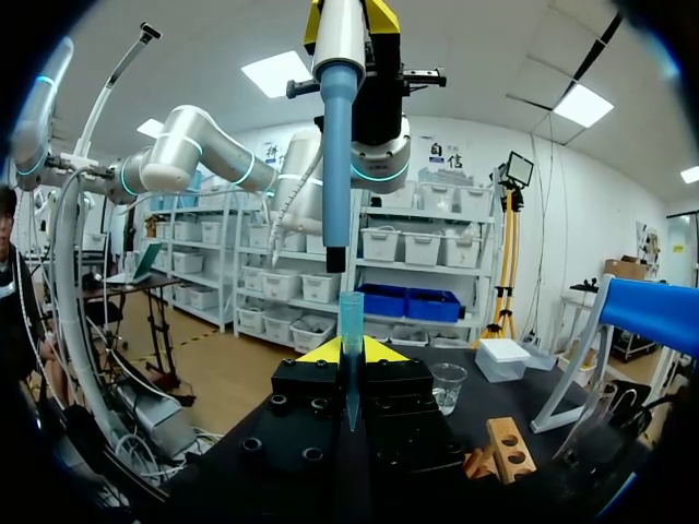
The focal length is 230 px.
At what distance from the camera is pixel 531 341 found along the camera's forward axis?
185.1cm

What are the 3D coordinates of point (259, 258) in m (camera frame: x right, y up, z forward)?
(-1.110, -0.032, 2.543)

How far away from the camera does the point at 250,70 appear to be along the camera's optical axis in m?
1.453

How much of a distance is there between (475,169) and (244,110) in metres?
2.840

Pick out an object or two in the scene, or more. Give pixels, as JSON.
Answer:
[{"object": "glass beaker", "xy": [448, 384]}]

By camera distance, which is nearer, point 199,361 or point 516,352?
point 516,352

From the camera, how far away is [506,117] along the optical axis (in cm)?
178.5

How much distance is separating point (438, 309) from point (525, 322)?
132.7cm

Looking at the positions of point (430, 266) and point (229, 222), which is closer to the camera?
point (430, 266)

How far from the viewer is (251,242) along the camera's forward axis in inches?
84.48

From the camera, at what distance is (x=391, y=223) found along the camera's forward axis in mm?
2177

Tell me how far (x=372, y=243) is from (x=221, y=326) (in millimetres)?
1859

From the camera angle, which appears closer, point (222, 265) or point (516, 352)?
point (516, 352)

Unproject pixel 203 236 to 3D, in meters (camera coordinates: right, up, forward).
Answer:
(-1.712, 0.217, 2.217)

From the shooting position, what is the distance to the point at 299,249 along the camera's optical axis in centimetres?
204.6

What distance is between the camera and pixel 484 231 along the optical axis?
1.895m

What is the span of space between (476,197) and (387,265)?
918 mm

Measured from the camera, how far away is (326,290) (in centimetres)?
192.0
